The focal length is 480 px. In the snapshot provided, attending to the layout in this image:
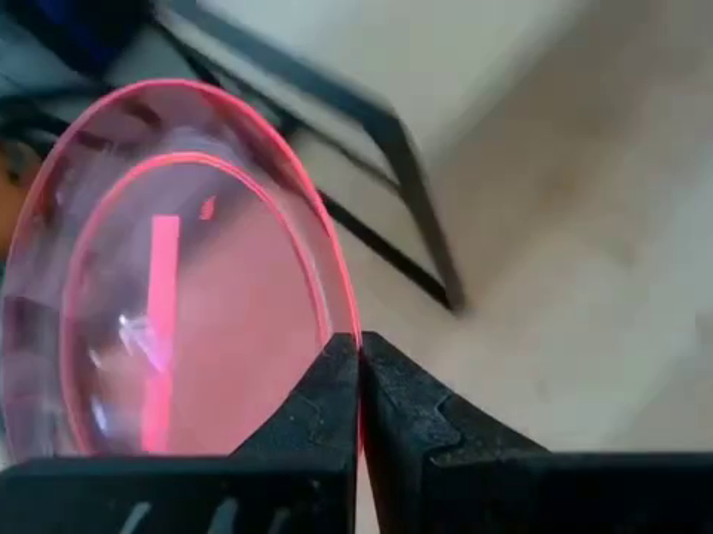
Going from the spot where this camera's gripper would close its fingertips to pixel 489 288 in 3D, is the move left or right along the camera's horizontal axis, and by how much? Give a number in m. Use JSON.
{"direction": "right", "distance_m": 0.082}

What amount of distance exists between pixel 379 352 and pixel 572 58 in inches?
13.45

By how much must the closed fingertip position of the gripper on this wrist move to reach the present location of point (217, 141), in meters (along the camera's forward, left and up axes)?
(0.032, 0.043, 0.058)

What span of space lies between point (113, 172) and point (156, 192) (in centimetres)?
1.9

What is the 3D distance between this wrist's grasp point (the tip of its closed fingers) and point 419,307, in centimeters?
21.5

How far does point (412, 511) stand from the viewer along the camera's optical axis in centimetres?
6.9

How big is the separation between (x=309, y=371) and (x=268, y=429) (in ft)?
0.064

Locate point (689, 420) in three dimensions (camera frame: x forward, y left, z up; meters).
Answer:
(0.253, -0.167, -0.077)

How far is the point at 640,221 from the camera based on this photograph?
0.971 ft

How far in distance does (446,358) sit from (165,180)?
21.0 cm

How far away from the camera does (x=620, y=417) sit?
0.861ft

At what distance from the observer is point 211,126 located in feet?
0.462

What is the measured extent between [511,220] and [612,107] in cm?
10.0

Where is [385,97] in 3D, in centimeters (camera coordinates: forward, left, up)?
(39.8, -2.3, 13.9)

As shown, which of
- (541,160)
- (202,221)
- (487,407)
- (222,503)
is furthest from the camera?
(541,160)

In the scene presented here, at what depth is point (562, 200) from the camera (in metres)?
0.316

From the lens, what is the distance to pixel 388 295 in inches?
13.07

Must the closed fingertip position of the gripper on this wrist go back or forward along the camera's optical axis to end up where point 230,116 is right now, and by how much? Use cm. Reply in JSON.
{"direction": "forward", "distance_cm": 2.5}

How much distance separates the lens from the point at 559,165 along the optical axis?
326mm

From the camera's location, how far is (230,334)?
142 millimetres

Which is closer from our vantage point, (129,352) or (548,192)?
(129,352)

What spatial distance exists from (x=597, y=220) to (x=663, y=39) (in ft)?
0.454

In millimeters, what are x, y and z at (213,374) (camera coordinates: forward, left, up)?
(142, 44, -33)

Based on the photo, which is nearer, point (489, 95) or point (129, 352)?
point (129, 352)

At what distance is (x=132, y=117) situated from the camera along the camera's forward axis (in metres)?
0.146

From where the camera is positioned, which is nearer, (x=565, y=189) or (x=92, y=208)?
(x=92, y=208)

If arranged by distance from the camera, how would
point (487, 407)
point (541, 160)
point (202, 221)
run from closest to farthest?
point (202, 221)
point (487, 407)
point (541, 160)
